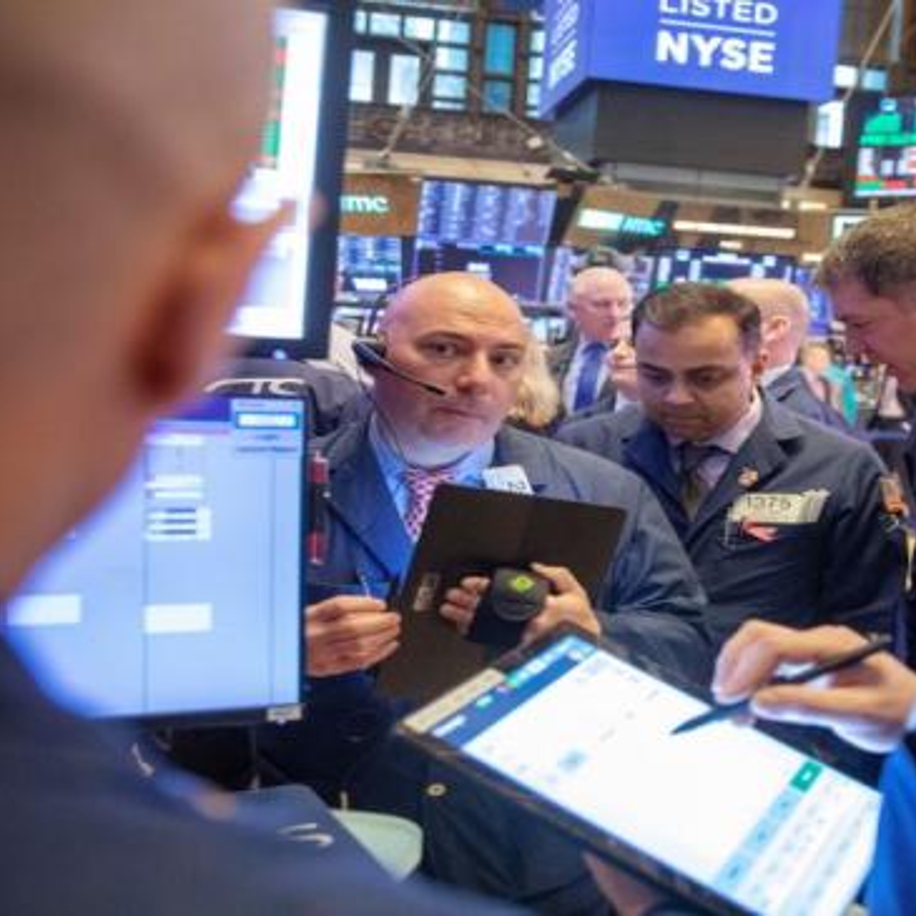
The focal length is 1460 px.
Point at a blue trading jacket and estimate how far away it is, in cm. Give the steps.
Pixel: (382, 555)
Edge pixels: (257, 731), (668, 530)
Size in pixels = sqrt((668 - 257)**2 + (731 - 530)**2) = 458 px
Physical size ~ 48.7 cm
Distance = focal length * physical size / size in pixels = 1460 * 48.7 / 458 = 155.2 cm
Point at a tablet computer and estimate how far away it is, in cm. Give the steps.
Pixel: (480, 553)
Edge pixels: (377, 671), (591, 503)
Size in pixels = sqrt((591 - 377)**2 + (671 - 503)**2) = 272 px
Physical size ~ 24.2 cm
Distance = focal length * physical size / size in pixels = 1460 * 24.2 / 272 = 129.9 cm
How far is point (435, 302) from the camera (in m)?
1.721
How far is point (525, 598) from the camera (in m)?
1.289
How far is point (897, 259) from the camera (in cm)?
191.3
